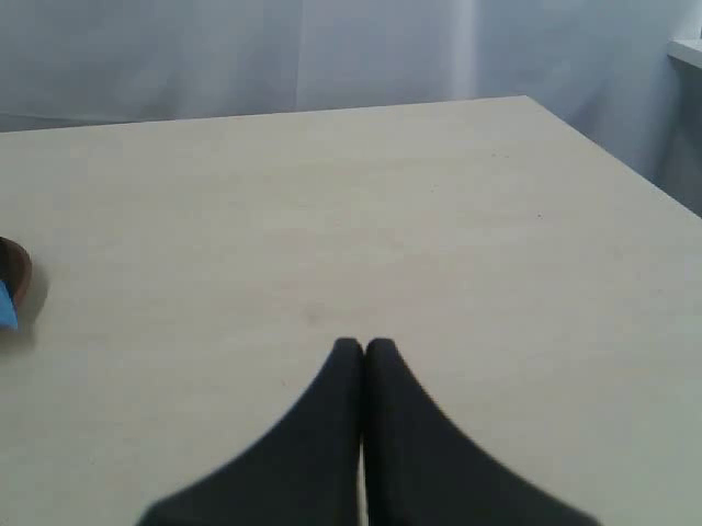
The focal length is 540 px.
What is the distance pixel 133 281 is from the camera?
0.409 m

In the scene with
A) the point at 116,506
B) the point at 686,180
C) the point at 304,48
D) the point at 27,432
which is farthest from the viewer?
the point at 686,180

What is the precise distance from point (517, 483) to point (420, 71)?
0.741 m

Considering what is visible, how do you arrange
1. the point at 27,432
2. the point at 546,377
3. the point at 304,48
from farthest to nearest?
the point at 304,48 > the point at 546,377 > the point at 27,432

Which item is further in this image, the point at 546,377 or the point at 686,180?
the point at 686,180

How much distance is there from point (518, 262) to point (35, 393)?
0.347m

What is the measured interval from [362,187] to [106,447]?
0.317m

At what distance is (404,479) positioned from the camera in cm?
6.6

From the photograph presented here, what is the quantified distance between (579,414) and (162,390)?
0.812 feet

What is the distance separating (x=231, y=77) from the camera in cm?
70.9

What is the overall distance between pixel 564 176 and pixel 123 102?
544 millimetres

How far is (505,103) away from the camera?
70.6cm

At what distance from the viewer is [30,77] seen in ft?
2.187

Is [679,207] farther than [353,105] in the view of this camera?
No

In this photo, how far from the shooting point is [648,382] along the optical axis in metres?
0.337

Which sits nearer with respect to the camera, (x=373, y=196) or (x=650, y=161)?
(x=373, y=196)

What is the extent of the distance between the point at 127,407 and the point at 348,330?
5.63 inches

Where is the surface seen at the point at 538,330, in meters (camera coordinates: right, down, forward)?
(0.129, 0.061, 0.373)

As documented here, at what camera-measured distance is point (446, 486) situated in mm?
64

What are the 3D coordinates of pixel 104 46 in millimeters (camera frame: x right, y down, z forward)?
(-298, -238, 663)

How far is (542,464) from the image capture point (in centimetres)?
29.2

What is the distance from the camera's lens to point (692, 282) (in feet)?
1.368

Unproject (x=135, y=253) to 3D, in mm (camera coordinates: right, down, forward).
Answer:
(-172, 9, 436)
